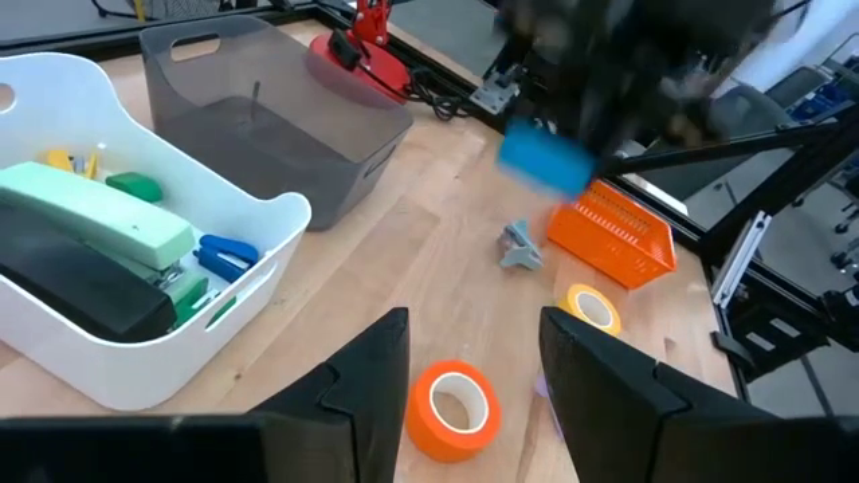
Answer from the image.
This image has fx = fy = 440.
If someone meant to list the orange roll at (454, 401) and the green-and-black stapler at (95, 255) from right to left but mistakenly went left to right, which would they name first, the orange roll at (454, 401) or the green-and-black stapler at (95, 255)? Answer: The green-and-black stapler
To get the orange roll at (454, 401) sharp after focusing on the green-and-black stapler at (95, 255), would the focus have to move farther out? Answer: Yes
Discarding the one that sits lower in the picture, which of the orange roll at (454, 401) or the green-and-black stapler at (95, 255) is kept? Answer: The green-and-black stapler
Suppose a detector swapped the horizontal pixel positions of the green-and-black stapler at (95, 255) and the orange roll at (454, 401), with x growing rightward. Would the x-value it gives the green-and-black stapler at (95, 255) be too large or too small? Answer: Too large
